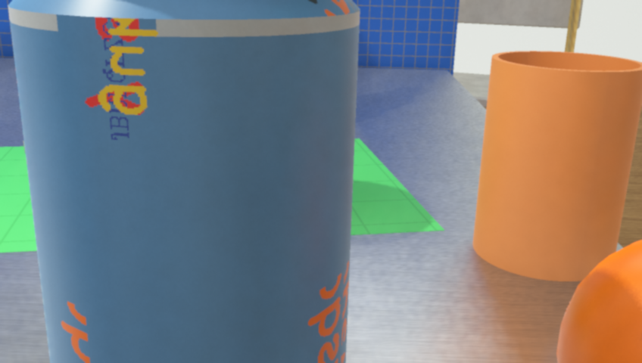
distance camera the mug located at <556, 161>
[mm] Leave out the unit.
303
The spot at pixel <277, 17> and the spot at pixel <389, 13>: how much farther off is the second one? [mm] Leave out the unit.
813
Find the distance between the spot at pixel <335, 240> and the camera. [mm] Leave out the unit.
161
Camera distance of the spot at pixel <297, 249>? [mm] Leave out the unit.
150
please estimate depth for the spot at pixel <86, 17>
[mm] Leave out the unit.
126
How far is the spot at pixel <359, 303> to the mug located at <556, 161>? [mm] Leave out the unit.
109
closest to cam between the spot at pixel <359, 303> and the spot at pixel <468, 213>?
spot at pixel <359, 303>
